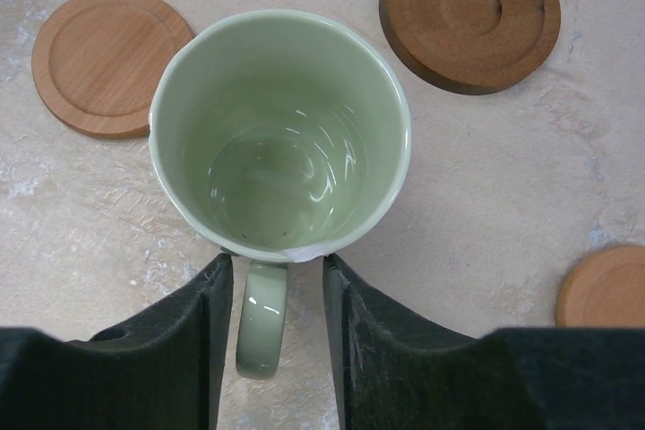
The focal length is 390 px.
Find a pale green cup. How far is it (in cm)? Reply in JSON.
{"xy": [279, 135], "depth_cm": 18.9}
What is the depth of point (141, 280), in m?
0.200
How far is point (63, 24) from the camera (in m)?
0.215
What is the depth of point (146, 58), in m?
0.215
